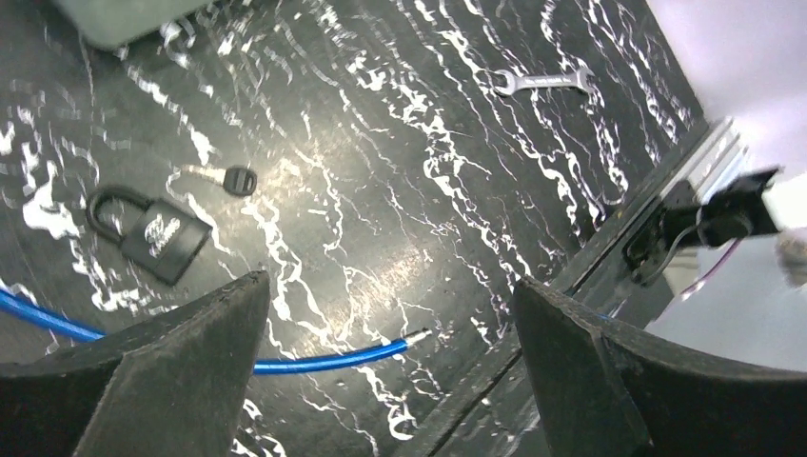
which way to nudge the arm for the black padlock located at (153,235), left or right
Pretty sure it's left.
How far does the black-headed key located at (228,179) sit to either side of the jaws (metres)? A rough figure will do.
Around 0.15 m left.
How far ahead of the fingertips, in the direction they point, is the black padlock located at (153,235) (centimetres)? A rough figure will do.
Still 12 cm.
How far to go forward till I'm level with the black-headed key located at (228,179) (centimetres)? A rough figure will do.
Roughly 19 cm.
